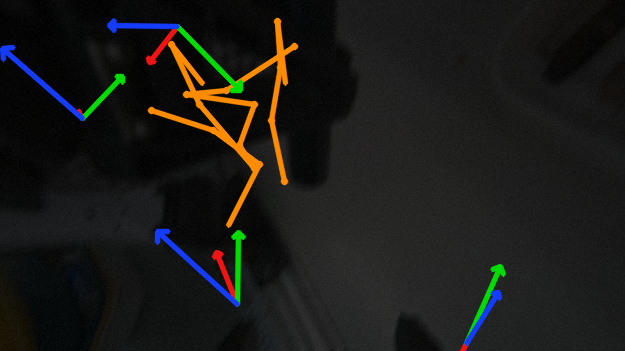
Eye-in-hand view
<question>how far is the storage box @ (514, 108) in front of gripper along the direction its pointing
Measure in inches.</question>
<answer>6.3 inches.</answer>
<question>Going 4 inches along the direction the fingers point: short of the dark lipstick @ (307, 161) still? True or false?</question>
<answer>False.</answer>
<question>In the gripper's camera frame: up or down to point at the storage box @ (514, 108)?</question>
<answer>Up.</answer>
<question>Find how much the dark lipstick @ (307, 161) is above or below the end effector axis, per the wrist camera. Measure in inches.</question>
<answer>Up by 1.8 inches.</answer>
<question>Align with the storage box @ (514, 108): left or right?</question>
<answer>Right.</answer>
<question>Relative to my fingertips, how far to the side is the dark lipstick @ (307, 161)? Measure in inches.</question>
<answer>Left by 0.2 inches.</answer>
